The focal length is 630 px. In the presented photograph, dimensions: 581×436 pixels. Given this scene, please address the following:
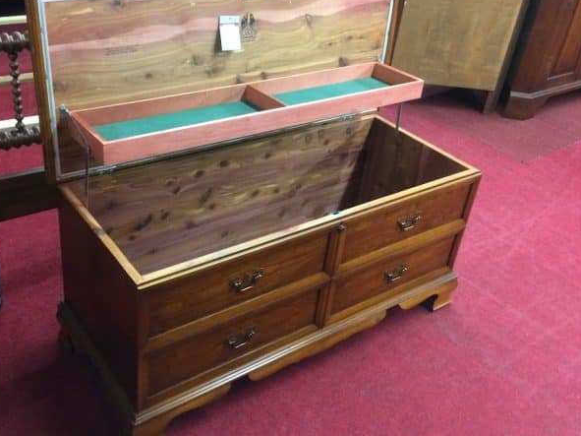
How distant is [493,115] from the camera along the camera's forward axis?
12.4ft

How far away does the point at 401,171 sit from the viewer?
2153 mm

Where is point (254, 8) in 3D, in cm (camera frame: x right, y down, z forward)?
(-10, -59, 174)

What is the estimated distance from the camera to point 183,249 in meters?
1.97

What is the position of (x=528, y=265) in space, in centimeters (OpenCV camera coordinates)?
(91, 18, 247)

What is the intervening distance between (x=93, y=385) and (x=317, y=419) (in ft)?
2.02

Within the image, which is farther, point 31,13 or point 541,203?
point 541,203

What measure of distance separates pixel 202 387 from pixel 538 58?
2929mm

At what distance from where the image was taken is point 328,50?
1993 millimetres

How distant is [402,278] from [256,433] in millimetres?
675

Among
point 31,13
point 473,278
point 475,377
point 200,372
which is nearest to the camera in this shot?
point 31,13

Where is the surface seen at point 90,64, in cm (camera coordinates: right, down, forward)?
(-48, -37, 149)

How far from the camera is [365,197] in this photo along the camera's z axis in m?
2.34

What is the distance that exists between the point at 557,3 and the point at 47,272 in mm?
2988

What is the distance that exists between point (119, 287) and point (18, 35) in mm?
779

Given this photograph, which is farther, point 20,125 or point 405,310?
point 405,310

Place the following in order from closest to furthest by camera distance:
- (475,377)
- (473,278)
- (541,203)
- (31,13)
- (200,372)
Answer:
(31,13)
(200,372)
(475,377)
(473,278)
(541,203)

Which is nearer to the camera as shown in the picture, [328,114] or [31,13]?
[31,13]

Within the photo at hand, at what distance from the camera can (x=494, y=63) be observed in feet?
11.8

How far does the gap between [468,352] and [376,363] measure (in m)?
0.32

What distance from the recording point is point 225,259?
1.45 m

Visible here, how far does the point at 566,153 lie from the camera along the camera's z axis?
11.2ft

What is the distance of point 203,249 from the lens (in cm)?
202
